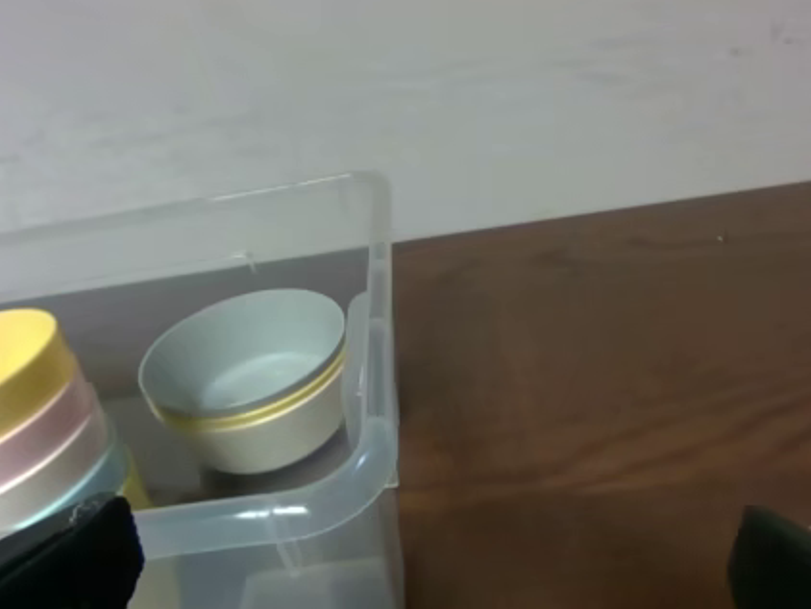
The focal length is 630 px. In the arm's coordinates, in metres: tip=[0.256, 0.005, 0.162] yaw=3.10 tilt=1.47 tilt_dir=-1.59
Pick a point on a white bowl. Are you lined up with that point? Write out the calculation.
White bowl: at (243, 375)
Going straight down, the gripper lands: below the image
Offset right in the image ≈ -0.149 m
Offset up in the image ≈ 0.270 m
Image right, in the arm's axes = (cos(yaw), sin(yaw)) = (cos(3.10), sin(3.10)) = (-0.999, 0.042)
Image up, in the arm's axes = (-sin(yaw), cos(yaw)) = (-0.042, -0.999)
Move = offset right × image right + offset up × image up = -0.149 × (-0.999, 0.042) + 0.270 × (-0.042, -0.999) = (0.138, -0.276) m
New position = tip + move = (0.256, 0.005) + (0.138, -0.276) = (0.394, -0.271) m
Distance to move = √(0.138² + (-0.276)²) = 0.309 m
Lined up (within 0.02 m)? 0.309 ≥ 0.02, so no
